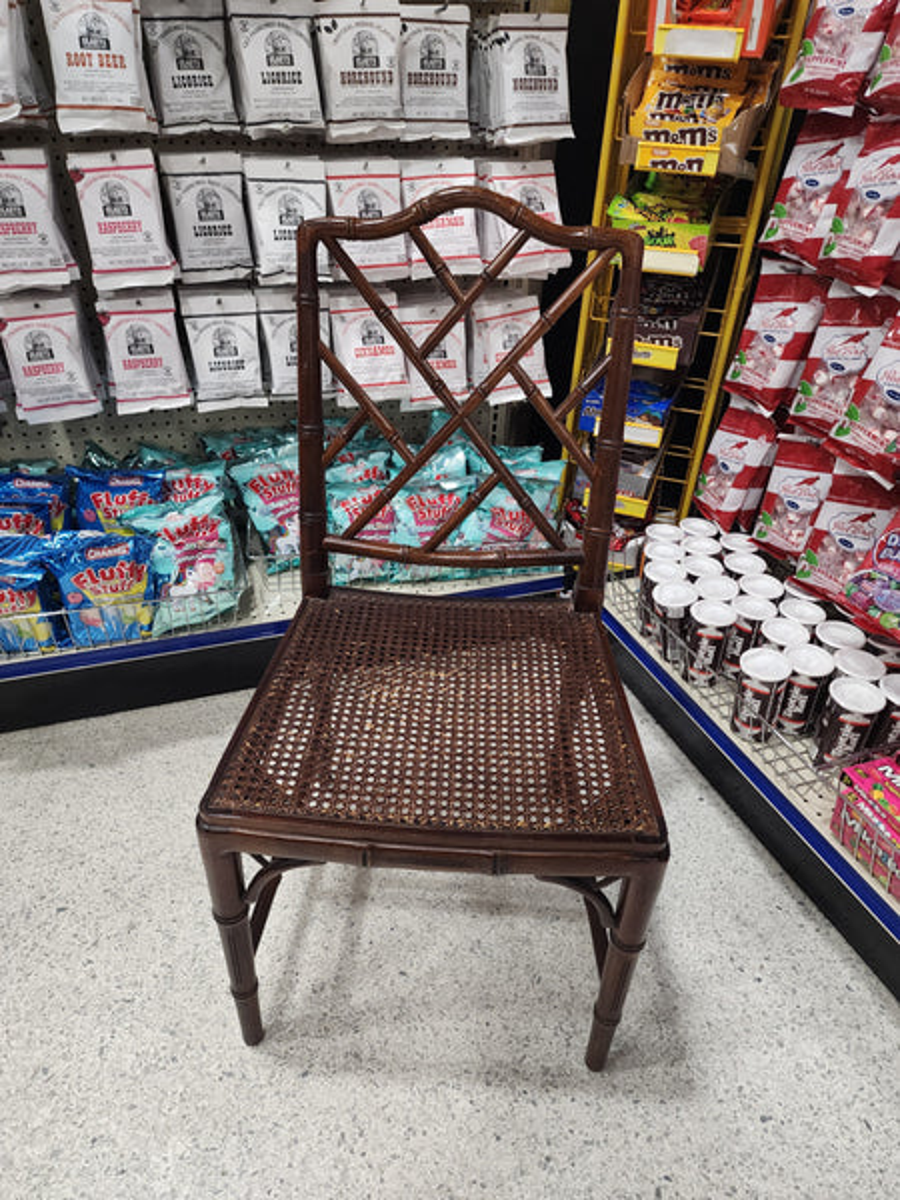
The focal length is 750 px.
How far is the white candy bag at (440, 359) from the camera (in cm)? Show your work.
Edges: (429, 295), (439, 407)
Actual size: about 29.3 cm
Size in pixels = sqrt((439 - 429)^2 + (407 - 295)^2) = 112 px
Distance = focal length * actual size / size in pixels = 750 * 29.3 / 112 = 196.2 cm
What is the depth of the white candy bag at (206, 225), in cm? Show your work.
Edges: (199, 152), (213, 282)
Actual size: about 29.5 cm
Size in pixels = sqrt((213 - 199)^2 + (282 - 152)^2) = 131 px
Distance = focal length * actual size / size in pixels = 750 * 29.5 / 131 = 168.9 cm
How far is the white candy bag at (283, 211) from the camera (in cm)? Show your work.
Edges: (281, 157), (293, 283)
Actual size: about 28.8 cm
Size in pixels = sqrt((293 - 281)^2 + (283 - 157)^2) = 127 px
Distance = focal length * actual size / size in pixels = 750 * 28.8 / 127 = 170.1 cm
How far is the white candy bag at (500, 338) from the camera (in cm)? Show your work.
Edges: (506, 290), (506, 404)
Actual size: about 30.1 cm
Size in pixels = 404 - 290 = 114 px
Distance = focal length * actual size / size in pixels = 750 * 30.1 / 114 = 198.0 cm
